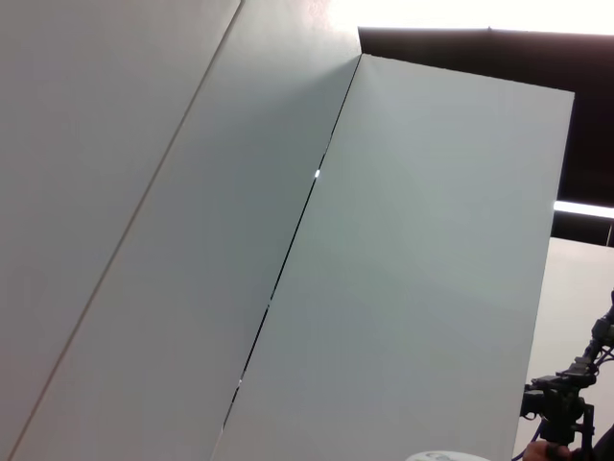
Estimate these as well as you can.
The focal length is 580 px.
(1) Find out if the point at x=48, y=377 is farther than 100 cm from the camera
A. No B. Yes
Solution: A. No
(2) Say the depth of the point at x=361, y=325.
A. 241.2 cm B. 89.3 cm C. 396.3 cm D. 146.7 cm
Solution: B. 89.3 cm
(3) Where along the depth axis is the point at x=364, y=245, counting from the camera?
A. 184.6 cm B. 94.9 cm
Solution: B. 94.9 cm
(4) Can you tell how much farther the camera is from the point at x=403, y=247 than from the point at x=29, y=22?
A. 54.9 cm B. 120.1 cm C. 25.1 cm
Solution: A. 54.9 cm
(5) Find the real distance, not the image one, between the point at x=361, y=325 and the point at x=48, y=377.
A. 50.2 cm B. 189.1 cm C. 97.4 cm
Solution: A. 50.2 cm
